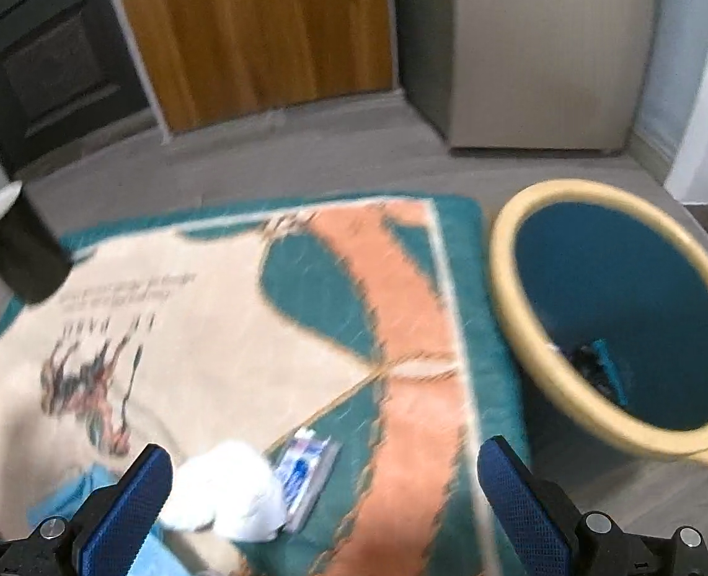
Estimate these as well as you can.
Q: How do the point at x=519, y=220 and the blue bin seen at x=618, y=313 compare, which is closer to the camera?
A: The point at x=519, y=220.
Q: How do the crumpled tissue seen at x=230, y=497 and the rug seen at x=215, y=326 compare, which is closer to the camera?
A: The crumpled tissue.
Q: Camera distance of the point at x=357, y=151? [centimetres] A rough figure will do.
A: Approx. 85 cm.
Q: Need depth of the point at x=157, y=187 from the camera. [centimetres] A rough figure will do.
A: Approx. 85 cm.
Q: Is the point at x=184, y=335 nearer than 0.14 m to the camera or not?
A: No.
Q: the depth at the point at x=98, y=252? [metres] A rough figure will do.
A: Approx. 0.34 m.
